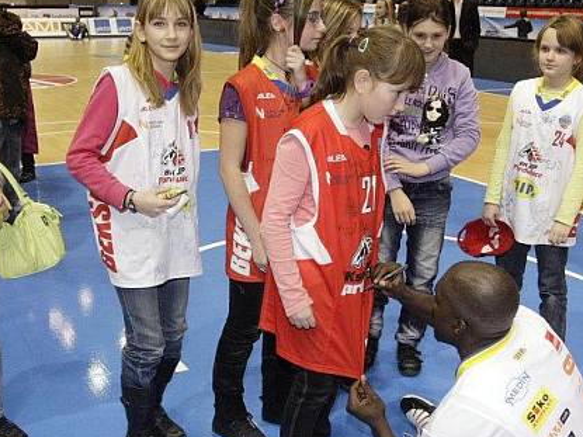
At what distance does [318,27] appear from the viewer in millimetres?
2756

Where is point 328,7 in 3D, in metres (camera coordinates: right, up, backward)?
(0.13, 0.78, -2.78)

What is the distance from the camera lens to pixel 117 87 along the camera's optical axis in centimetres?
256

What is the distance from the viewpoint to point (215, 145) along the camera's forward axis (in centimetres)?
938

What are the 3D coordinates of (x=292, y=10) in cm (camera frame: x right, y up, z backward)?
(0, 75, -272)

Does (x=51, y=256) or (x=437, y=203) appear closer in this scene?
(x=51, y=256)

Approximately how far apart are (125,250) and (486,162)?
6.58 meters

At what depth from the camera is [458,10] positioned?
9.52 meters

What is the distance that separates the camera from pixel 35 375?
3.69 meters

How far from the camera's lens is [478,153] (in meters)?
9.13

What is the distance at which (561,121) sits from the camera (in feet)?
11.4

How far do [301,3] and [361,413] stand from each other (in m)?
1.47

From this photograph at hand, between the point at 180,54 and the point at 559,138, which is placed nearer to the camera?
the point at 180,54

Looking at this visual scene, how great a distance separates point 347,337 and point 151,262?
0.76 meters

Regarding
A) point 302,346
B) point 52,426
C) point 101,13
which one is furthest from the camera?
point 101,13

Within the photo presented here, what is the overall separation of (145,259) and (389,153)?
55.2 inches

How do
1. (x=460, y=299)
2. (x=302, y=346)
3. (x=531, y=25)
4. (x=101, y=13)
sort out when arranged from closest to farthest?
(x=460, y=299) → (x=302, y=346) → (x=531, y=25) → (x=101, y=13)

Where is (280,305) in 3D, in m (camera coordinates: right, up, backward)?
(-0.04, -0.31, -2.58)

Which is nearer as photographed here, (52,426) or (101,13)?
(52,426)

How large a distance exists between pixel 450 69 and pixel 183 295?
1.72 m

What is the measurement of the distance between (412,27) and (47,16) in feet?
86.0

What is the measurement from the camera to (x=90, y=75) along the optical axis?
1493 centimetres

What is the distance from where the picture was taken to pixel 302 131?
7.73 ft
